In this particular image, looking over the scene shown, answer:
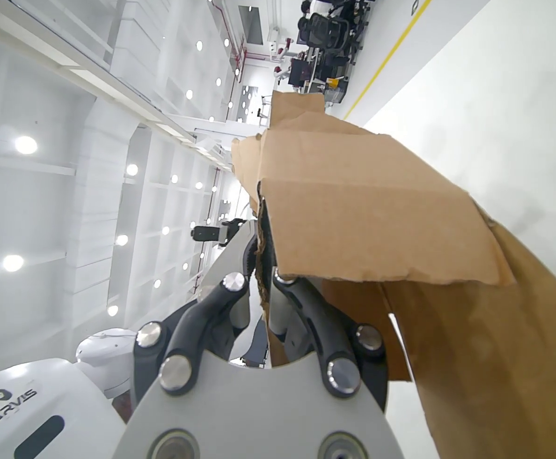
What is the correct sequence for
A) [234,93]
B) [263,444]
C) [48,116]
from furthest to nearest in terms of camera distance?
[234,93] > [48,116] > [263,444]

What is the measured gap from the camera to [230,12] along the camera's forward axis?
4.736 m

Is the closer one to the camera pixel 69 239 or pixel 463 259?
pixel 463 259

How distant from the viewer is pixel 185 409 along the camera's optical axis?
0.166 ft

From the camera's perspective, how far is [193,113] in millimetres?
5184

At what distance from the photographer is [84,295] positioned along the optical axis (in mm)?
3822

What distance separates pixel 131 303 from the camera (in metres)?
4.747

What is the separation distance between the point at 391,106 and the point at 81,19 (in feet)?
14.972

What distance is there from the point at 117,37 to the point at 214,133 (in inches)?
88.70

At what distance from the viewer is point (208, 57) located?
510.6 centimetres

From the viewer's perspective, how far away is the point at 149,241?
16.221 ft

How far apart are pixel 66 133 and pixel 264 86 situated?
460.2 centimetres

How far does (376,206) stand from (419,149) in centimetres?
32.4

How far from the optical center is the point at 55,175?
3296mm

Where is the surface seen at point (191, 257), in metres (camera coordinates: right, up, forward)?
(-2.597, -0.840, 6.665)

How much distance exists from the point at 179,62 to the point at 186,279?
17.999 feet

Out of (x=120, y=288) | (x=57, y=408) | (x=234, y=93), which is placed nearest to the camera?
(x=57, y=408)

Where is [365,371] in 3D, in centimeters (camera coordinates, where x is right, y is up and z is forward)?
(2.5, -4.0, 6.3)

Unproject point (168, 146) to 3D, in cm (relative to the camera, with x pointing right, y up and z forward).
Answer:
(-252.6, 192.9, 495.1)

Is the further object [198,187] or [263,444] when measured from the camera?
[198,187]

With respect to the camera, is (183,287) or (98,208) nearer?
(98,208)

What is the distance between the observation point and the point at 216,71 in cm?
563.8

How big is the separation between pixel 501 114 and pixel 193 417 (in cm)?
31.7
